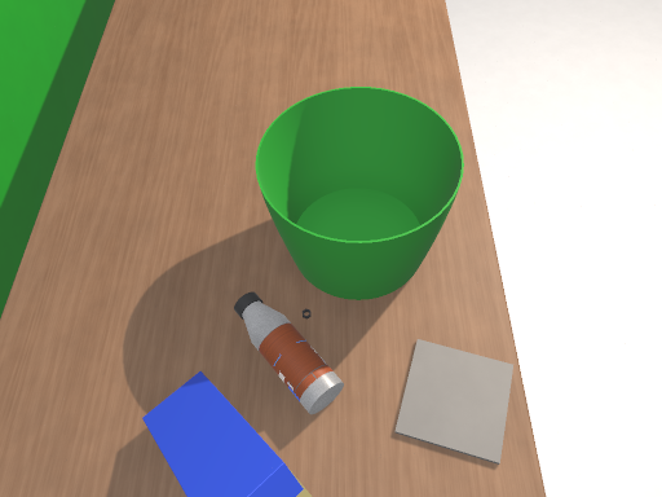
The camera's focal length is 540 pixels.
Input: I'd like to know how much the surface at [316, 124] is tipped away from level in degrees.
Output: 83
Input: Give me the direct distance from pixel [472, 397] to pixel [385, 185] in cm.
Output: 28.3
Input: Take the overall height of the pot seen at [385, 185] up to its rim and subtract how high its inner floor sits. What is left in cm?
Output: 14.7
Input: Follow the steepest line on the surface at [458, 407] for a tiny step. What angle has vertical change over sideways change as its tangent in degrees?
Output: 0
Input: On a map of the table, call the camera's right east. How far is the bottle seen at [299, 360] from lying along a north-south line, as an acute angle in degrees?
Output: 37
